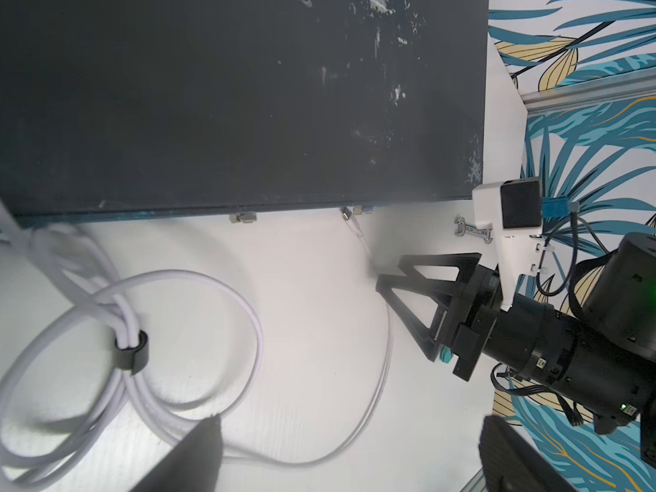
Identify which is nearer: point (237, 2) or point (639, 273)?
point (237, 2)

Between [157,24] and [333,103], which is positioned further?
[333,103]

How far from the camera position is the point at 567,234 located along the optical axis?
0.616 metres

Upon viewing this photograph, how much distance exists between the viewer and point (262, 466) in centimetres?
23.7

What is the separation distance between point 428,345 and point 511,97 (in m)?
0.530

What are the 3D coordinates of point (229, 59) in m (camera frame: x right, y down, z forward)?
(-0.046, -0.082, 0.155)

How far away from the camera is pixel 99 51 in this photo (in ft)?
0.398

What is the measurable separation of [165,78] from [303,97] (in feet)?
0.244

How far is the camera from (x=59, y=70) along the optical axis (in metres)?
0.114

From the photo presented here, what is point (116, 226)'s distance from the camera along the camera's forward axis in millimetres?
166

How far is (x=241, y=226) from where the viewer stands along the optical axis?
8.42 inches

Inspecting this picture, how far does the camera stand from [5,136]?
10.7cm

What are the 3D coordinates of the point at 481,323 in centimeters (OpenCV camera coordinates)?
(12.3, 5.8, 24.3)

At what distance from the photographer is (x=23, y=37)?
0.354ft

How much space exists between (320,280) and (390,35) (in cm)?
18.6

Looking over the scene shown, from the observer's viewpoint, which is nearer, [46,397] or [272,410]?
[46,397]

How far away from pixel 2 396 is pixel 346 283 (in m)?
0.216
